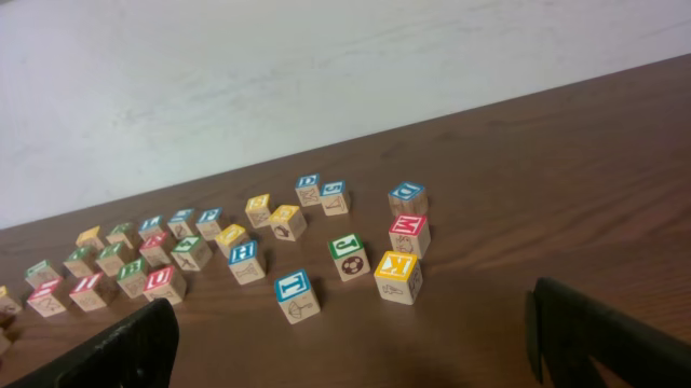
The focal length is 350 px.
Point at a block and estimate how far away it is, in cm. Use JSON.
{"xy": [396, 274], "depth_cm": 28.9}
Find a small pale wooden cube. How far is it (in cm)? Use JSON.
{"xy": [288, 224], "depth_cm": 40.5}
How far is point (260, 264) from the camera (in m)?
0.38
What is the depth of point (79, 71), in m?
0.57
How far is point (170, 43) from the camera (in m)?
0.55
